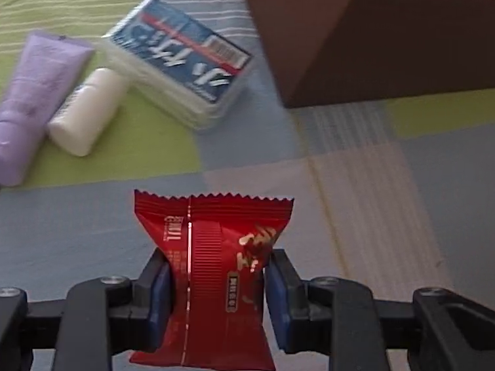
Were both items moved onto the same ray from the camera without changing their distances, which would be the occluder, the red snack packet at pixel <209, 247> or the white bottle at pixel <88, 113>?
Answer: The red snack packet
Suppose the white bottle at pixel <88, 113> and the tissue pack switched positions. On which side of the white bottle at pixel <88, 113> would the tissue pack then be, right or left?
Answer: Left
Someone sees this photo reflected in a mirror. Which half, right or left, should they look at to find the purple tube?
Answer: Right
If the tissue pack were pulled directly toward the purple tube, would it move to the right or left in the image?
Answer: Left
